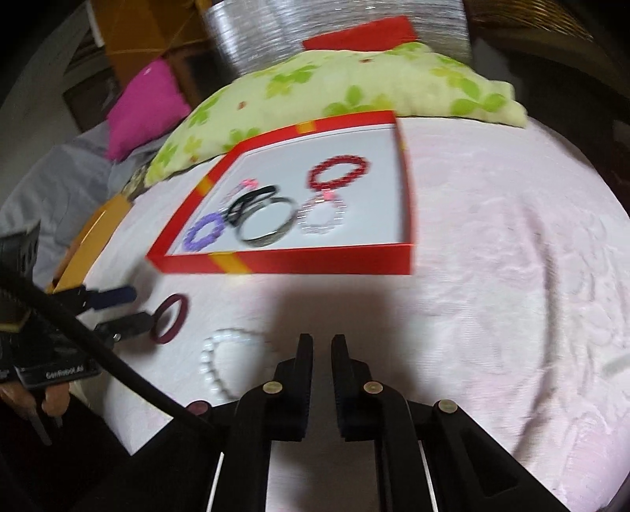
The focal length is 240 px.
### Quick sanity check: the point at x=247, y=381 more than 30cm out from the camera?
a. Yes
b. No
b. No

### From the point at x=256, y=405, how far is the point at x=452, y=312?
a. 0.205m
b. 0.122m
b. 0.122m

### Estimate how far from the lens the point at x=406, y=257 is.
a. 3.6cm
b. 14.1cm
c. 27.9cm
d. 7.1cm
b. 14.1cm

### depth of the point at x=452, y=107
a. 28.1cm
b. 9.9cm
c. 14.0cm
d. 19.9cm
a. 28.1cm

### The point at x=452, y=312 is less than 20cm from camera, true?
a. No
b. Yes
b. Yes

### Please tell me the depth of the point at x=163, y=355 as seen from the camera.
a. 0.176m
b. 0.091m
a. 0.176m

